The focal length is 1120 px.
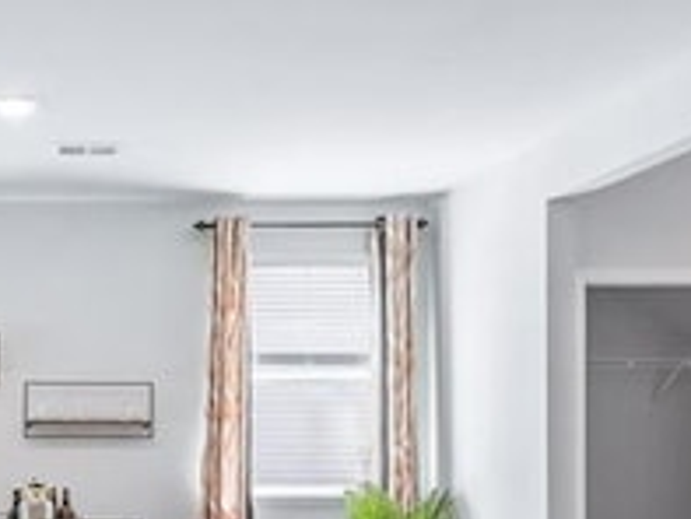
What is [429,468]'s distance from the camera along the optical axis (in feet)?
21.8

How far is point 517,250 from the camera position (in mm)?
5790

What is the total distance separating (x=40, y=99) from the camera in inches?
170

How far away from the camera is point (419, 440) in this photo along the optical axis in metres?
6.65

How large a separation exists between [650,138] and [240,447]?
2676 millimetres

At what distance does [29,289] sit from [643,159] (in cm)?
320

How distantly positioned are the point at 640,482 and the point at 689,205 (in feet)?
5.68

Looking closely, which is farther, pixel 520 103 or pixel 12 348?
pixel 12 348

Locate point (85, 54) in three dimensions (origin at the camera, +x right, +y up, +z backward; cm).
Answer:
(-89, 71, -386)

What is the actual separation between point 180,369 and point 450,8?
10.4 ft

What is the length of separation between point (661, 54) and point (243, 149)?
1.77 m

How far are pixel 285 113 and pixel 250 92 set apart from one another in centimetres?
36

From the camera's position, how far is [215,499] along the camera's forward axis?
20.2 ft

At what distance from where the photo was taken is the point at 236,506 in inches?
242

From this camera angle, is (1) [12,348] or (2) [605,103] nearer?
(2) [605,103]

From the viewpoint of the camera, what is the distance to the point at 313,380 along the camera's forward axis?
21.7ft

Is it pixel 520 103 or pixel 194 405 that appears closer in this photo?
pixel 520 103

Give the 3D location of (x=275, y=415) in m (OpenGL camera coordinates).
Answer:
(-0.40, -0.89, -6.53)

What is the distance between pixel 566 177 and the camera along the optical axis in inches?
209

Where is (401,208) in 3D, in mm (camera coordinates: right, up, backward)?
(276, 275, -6836)

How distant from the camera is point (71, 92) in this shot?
14.0 feet
